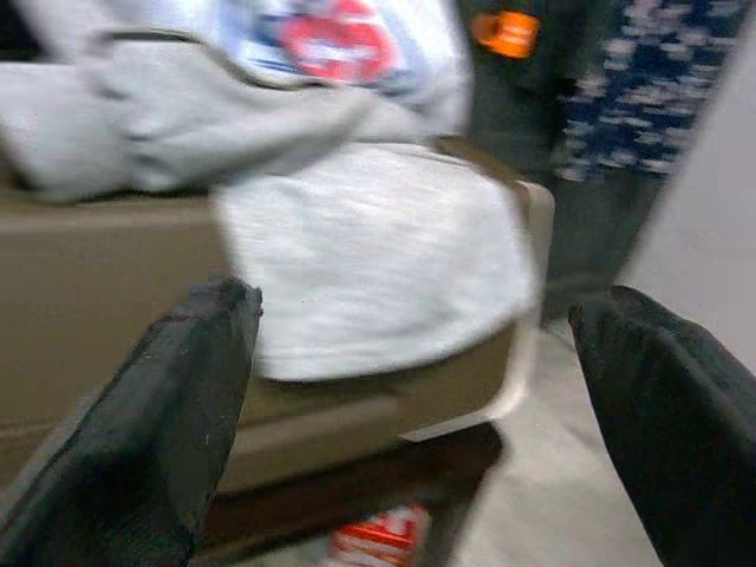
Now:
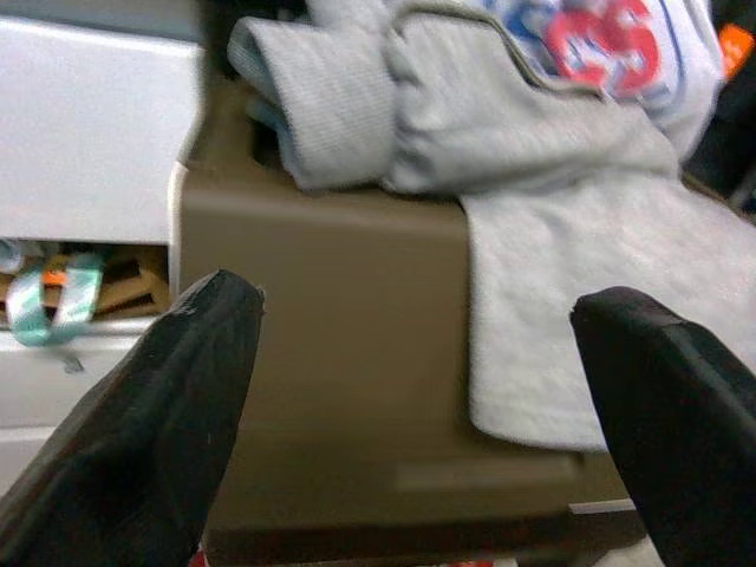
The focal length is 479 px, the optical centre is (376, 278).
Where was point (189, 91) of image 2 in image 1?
out of view
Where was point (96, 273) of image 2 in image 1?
out of view
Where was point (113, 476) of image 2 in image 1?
on the gripper
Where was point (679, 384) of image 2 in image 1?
on the gripper
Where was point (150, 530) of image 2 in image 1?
on the gripper
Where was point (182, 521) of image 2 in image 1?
on the gripper
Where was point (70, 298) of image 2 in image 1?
out of view
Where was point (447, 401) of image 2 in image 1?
hidden
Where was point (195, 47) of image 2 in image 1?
out of view
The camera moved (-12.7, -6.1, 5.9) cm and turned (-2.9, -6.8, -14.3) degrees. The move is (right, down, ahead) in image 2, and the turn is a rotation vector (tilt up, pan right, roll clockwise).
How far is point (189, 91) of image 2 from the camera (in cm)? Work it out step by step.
In image 1: out of view, so can't triangulate
Estimated depth ~ 29.4 cm
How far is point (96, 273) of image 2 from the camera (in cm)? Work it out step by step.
In image 1: out of view, so can't triangulate
Estimated depth ~ 40.1 cm
